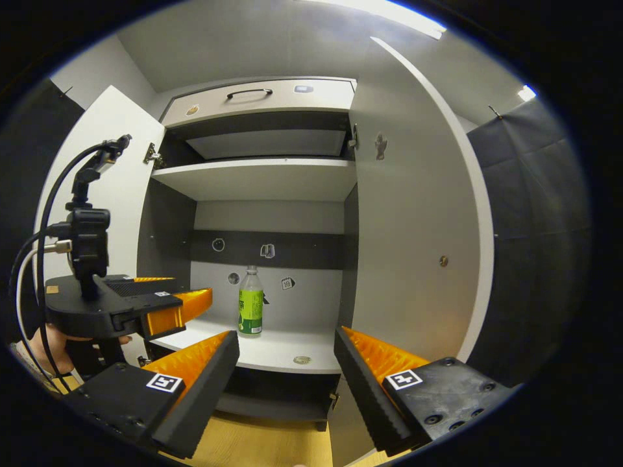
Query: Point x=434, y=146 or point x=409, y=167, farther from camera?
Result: Point x=409, y=167
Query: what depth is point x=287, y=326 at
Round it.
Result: Roughly 55cm
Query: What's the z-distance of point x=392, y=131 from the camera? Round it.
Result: Roughly 20cm
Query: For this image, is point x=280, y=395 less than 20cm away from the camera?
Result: No
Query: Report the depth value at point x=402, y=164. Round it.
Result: Roughly 19cm
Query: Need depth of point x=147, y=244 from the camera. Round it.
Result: Roughly 37cm
